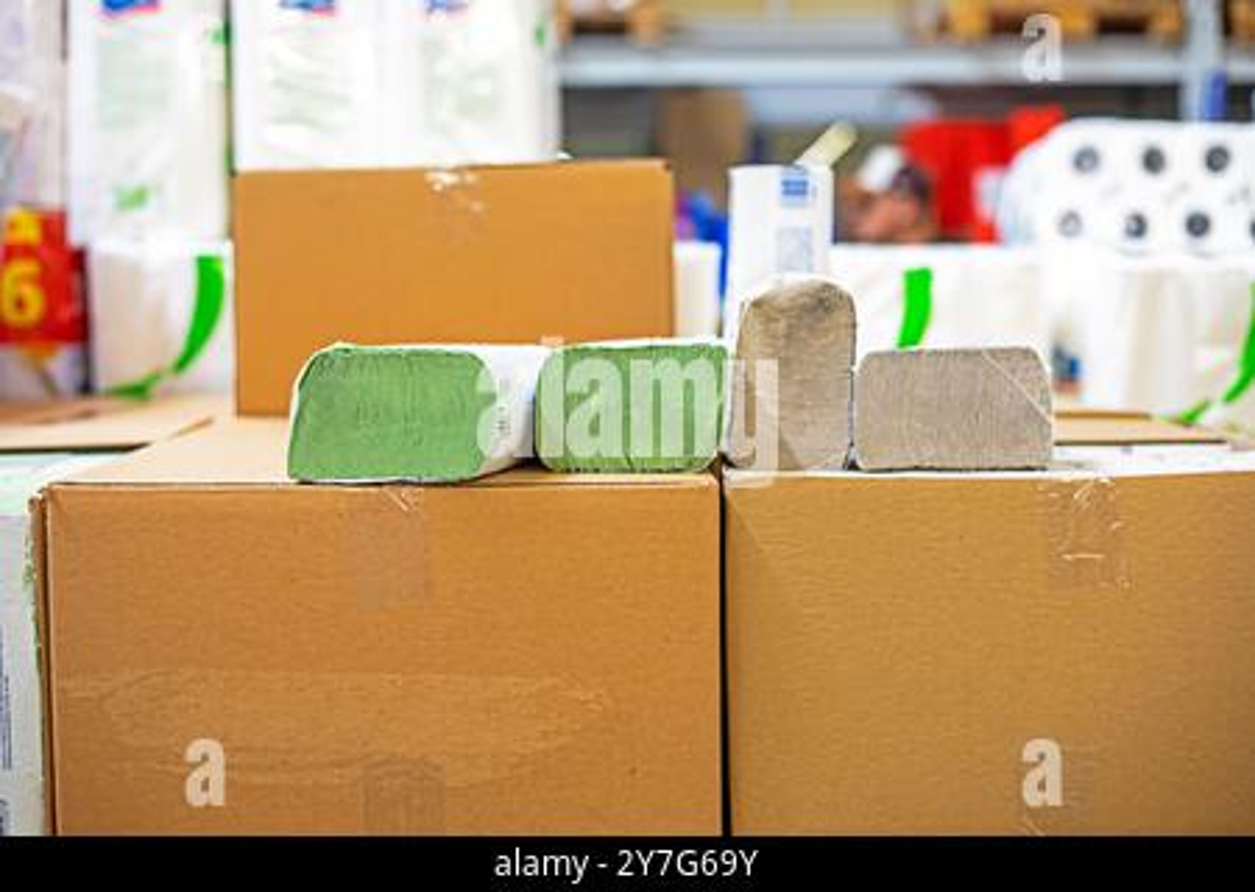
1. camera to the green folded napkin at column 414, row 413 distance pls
I'd estimate 1.45 m.
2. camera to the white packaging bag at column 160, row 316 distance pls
I'd estimate 2.13 m.
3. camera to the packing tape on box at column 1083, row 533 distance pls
I'd estimate 1.49 m.
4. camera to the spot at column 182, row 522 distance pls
I'd estimate 1.48 m.
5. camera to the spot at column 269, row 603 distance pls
I'd estimate 1.48 m.
